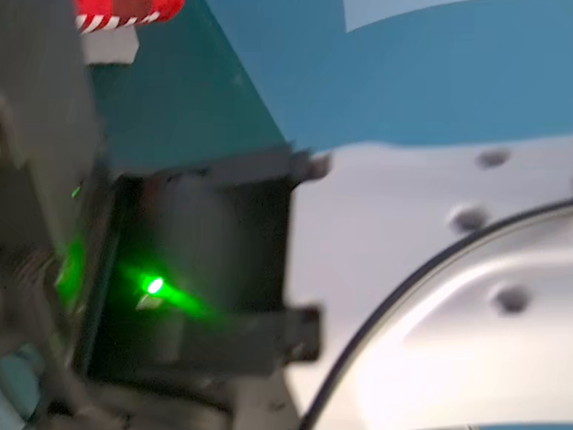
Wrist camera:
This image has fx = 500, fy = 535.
| the point at 519,227 z distance from camera | 12.2 cm |
| viewer distance to the point at 366,425 | 12.6 cm |
| camera depth of the point at 225,412 | 12.2 cm |
| distance from camera to the point at 481,240 | 12.1 cm |
| greater camera distance (the point at 432,88, the point at 387,351) | The point at 432,88 |
| camera-to-point at 426,409 distance | 12.5 cm |
| estimated 3D distance, the point at 519,227 to the point at 432,88 | 44.5 cm |
| the point at 387,351 distance from the point at 426,409 | 2.0 cm |
